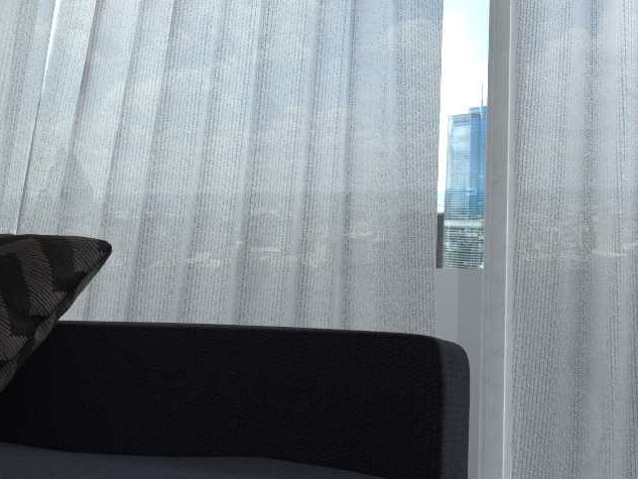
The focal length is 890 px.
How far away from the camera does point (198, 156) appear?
7.31 ft

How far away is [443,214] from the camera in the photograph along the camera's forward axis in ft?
6.79

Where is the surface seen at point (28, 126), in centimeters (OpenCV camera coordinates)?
(-77, -30, 243)

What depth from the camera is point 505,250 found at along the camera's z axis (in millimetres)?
1965

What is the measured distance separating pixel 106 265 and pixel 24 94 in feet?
1.88

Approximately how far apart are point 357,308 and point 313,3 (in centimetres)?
79

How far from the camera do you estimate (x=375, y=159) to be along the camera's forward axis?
2060 mm

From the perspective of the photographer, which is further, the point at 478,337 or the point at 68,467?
the point at 478,337

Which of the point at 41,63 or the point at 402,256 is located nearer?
the point at 402,256

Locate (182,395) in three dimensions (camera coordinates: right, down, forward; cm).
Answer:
(-20, 23, 138)

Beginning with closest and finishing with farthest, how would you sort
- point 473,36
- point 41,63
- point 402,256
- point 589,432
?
point 589,432
point 402,256
point 473,36
point 41,63

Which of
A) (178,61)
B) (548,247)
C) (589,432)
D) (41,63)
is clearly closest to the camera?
(589,432)

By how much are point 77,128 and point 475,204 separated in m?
1.03

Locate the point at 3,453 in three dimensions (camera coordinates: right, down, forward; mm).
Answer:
(-334, 225, 1012)

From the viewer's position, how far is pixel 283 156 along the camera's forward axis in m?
2.15

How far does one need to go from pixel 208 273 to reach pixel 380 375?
96 cm

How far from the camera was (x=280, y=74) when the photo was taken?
2.17 metres

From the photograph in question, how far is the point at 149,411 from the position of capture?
4.57 feet

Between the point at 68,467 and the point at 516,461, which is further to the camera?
the point at 516,461

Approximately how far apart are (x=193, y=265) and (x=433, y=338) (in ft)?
3.29

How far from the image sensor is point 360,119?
2041 millimetres

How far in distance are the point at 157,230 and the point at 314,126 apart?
46 centimetres

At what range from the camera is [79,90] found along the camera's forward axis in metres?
2.44
